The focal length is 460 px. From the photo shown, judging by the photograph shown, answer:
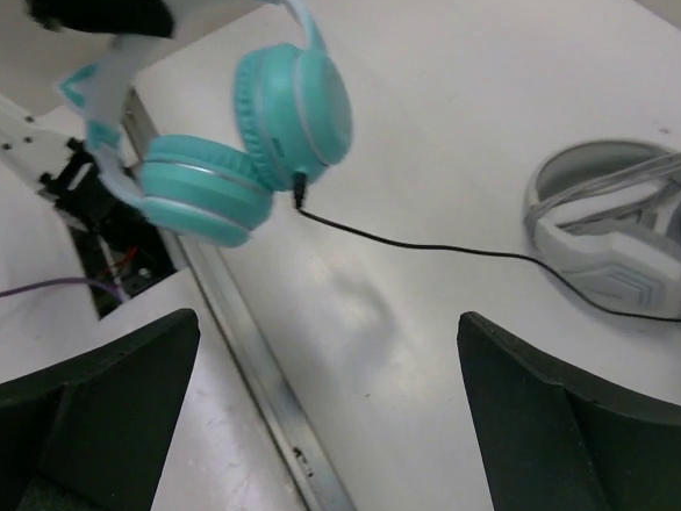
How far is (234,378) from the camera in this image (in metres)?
0.501

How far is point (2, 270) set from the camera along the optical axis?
61.6cm

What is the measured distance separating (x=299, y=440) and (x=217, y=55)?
0.594m

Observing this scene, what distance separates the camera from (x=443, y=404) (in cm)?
46.1

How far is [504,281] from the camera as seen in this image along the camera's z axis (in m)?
0.504

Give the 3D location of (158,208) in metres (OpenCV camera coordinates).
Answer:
(-0.107, -0.028, 0.268)

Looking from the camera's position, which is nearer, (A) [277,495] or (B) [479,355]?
(B) [479,355]

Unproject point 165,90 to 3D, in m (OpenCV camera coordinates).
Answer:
(-0.274, -0.259, 0.715)

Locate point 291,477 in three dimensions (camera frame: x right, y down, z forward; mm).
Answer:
(-50, 224, 456)

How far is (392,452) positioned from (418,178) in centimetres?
32.3

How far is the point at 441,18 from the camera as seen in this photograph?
689mm

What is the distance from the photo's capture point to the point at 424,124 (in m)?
0.611

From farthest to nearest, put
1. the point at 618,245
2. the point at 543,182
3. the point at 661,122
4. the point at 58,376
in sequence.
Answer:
the point at 661,122 → the point at 543,182 → the point at 618,245 → the point at 58,376

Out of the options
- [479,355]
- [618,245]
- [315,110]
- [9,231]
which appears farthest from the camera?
[9,231]

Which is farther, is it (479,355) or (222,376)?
(222,376)

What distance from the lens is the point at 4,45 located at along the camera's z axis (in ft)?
2.077

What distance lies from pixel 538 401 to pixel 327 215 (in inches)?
19.58

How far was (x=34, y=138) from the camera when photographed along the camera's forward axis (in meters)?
0.454

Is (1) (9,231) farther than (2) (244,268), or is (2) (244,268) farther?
(1) (9,231)

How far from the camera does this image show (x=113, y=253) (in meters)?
0.593

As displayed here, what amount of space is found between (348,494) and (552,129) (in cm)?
49.3

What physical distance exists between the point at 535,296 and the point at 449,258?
101 millimetres

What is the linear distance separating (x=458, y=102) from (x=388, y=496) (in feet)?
1.605
